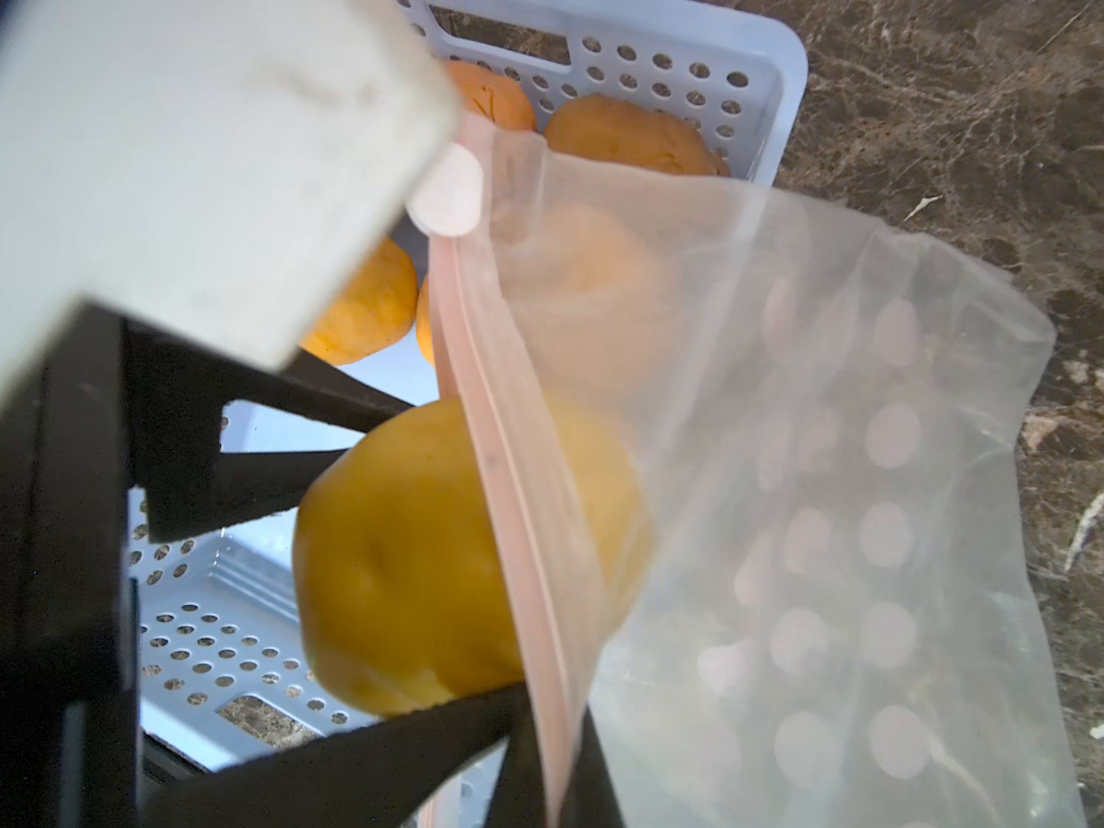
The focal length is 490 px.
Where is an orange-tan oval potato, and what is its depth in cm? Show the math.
Location: (606, 130)
Endpoints: (551, 119), (706, 147)
Span in the image = sqrt((706 - 551)^2 + (147 - 119)^2) = 158 px
Physical span: about 6.7 cm
Distance from the camera = focal length * physical span / span in the image = 490 * 6.7 / 158 = 20.8 cm
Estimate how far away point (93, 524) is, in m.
0.066
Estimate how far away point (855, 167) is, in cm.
24.3
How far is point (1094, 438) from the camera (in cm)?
22.3
